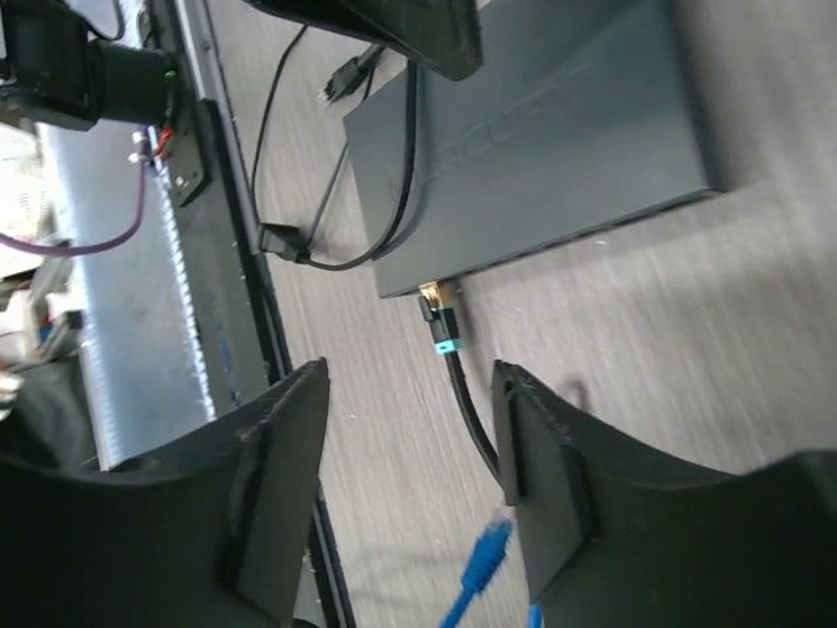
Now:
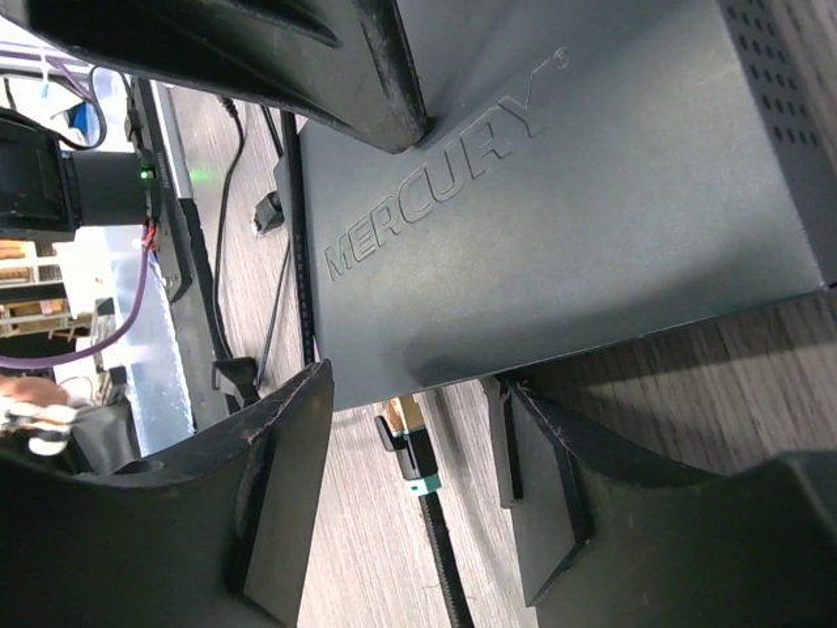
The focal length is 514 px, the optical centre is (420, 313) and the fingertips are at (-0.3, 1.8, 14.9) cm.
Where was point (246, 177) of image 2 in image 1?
[309, 55]
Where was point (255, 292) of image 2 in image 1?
[308, 161]
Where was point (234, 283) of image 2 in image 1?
[278, 161]
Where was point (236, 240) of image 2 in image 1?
[286, 116]
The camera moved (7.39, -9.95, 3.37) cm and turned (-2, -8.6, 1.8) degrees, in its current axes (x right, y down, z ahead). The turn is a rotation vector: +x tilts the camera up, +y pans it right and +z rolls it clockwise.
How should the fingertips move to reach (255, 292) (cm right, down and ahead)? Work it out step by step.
Same point in image 1: (308, 161)
Lens distortion: small
Corrected for the turn = (308, 161) rotated by (2, 8.6, -1.8) degrees = (381, 147)
Parallax in y = 147 - 292 = -145 px
Pixels from centre = 147 - 313 = -166 px
Depth = (focal length * move down - pixels from centre * move ahead) / parallax = (514 * (-9.95) - (-166) * 3.37) / (-145) = (-5114.3 - (-559.42)) / (-145) = -4554.88 / (-145) = 31.4 cm
Right of the camera = (x - centre x) * depth / focal length = (255 - 420) * 31.4 / 514 = -10.1 cm
Down from the camera = (y - centre y) * depth / focal length = (292 - 313) * 31.4 / 514 = -1.3 cm
Offset = (right, down, depth) - fingertips = (-10.1, -1.3, 31.4) - (-0.3, 1.8, 14.9) = (-9.8, -3.1, 16.5) cm
Between the fingers? no
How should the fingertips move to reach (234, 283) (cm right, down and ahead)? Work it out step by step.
Same point in image 1: (278, 161)
Lens distortion: small
Corrected for the turn = (278, 161) rotated by (2, 8.6, -1.8) degrees = (352, 149)
Parallax in y = 149 - 283 = -134 px
Pixels from centre = 149 - 313 = -164 px
Depth = (focal length * move down - pixels from centre * move ahead) / parallax = (514 * (-9.95) - (-164) * 3.37) / (-134) = (-5114.3 - (-552.68)) / (-134) = -4561.62 / (-134) = 34.0 cm
Right of the camera = (x - centre x) * depth / focal length = (234 - 420) * 34.0 / 514 = -12.3 cm
Down from the camera = (y - centre y) * depth / focal length = (283 - 313) * 34.0 / 514 = -2.0 cm
Offset = (right, down, depth) - fingertips = (-12.3, -2.0, 34.0) - (-0.3, 1.8, 14.9) = (-12.0, -3.8, 19.1) cm
Between the fingers? no
